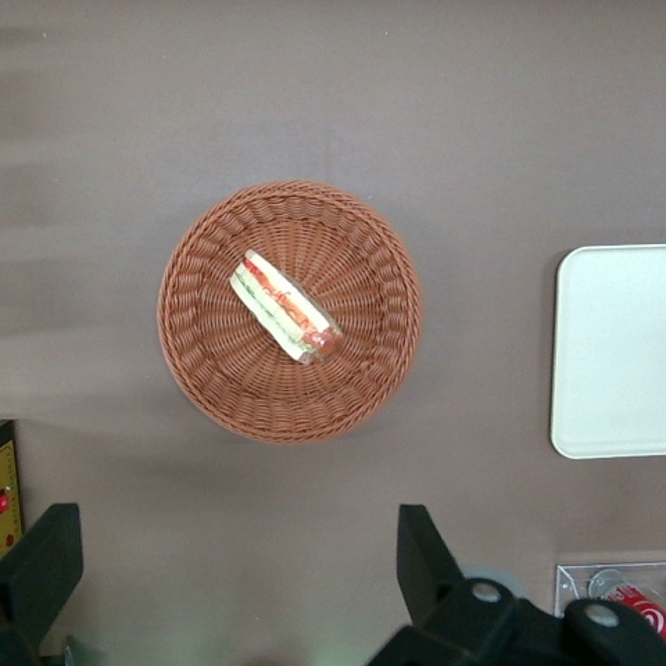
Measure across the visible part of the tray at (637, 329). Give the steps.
True size: about 25.2 cm
Edge pixels: (637, 246), (637, 454)
Size in the image = 454 - 246 = 208 px
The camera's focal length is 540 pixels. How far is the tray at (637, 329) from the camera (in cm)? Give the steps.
Distance from the camera = focal length * true size / size in the image = 540 * 25.2 / 208 = 65.4 cm
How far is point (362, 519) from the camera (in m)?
0.664
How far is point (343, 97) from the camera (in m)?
0.589
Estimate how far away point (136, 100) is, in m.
0.584
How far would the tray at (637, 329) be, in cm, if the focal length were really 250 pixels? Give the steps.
Distance from the camera = focal length * true size / size in the image = 250 * 25.2 / 208 = 30.3 cm
